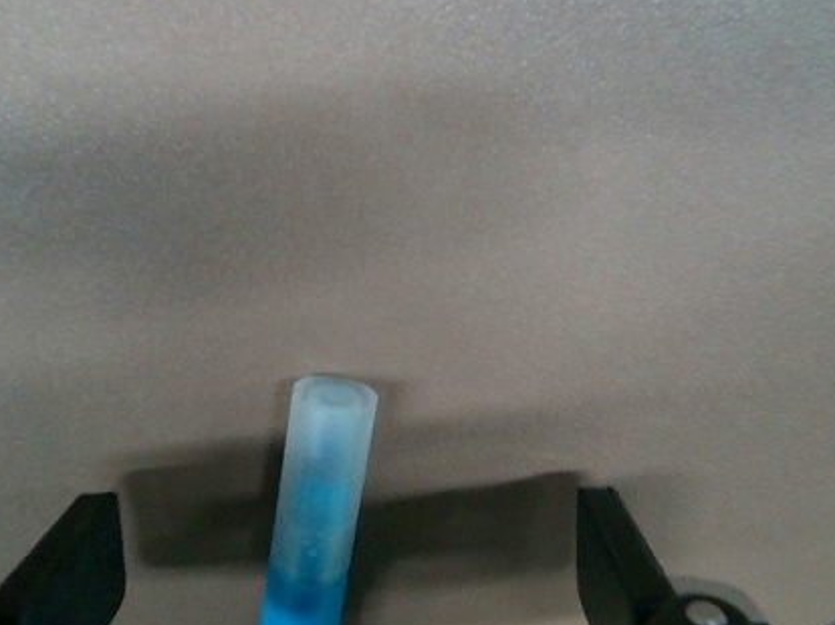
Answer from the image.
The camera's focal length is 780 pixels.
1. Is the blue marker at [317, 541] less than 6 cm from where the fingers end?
Yep
